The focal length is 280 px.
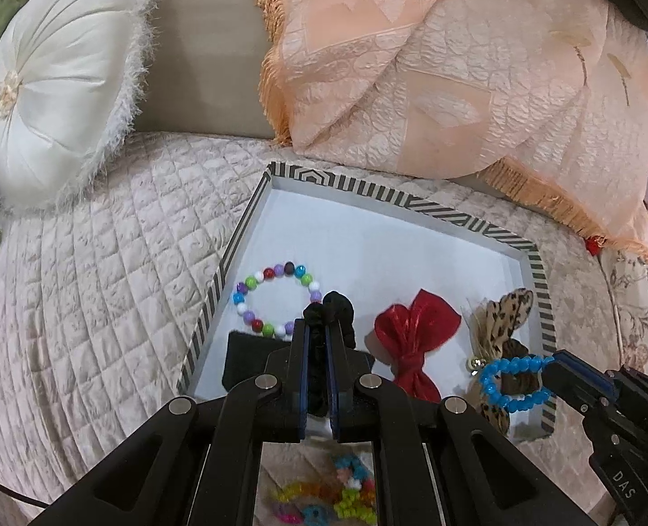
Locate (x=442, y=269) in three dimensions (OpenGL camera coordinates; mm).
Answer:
(123, -7, -270)

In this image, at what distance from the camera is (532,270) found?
0.883 feet

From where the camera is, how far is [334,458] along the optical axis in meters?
0.171

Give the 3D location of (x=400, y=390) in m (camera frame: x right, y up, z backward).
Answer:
(0.023, -0.039, -0.075)

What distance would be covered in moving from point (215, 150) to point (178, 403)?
352 millimetres

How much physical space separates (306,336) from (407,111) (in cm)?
29.2

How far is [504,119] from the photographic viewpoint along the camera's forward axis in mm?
242

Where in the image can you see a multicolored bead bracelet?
(273, 299)

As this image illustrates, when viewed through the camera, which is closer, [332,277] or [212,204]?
[332,277]

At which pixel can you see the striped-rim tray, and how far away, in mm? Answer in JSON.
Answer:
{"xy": [538, 279], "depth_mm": 256}

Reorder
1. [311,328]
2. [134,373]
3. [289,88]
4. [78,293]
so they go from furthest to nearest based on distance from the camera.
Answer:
[289,88] > [78,293] > [134,373] > [311,328]

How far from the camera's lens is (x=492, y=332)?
219 millimetres

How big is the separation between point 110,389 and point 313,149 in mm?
347

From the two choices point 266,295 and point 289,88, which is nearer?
point 266,295

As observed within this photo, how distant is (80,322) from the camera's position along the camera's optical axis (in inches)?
7.31

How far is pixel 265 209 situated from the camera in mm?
275

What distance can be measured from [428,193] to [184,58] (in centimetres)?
38.5

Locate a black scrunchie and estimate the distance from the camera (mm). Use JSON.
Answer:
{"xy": [334, 311], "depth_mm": 133}

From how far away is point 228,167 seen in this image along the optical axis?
0.312 m

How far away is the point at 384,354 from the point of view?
0.218m
